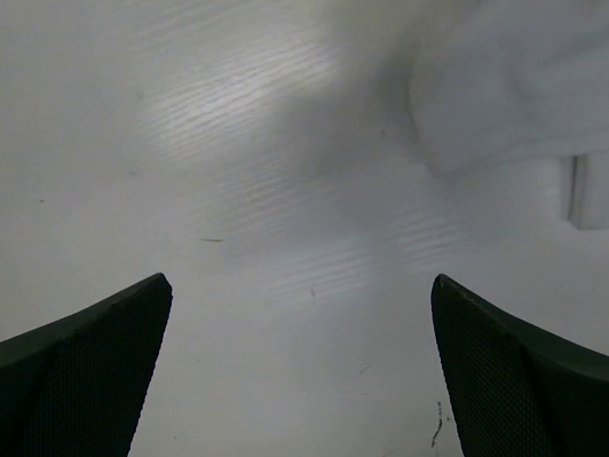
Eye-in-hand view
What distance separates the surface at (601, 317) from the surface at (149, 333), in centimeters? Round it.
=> Approximately 26 cm.
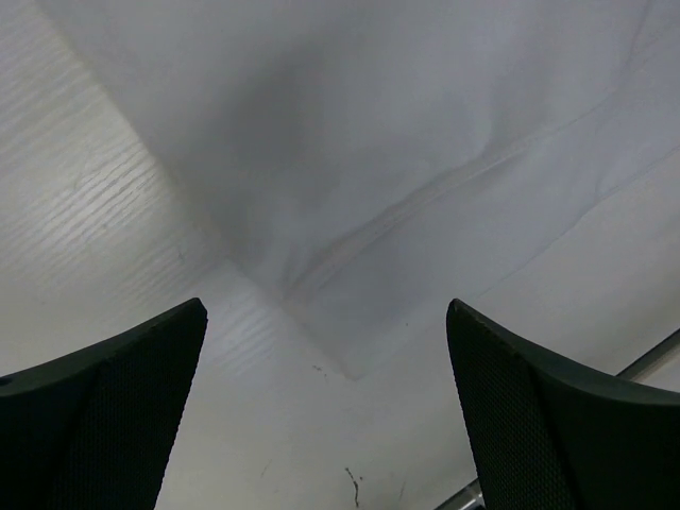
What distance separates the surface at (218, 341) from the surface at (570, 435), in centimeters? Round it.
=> Approximately 19 cm.
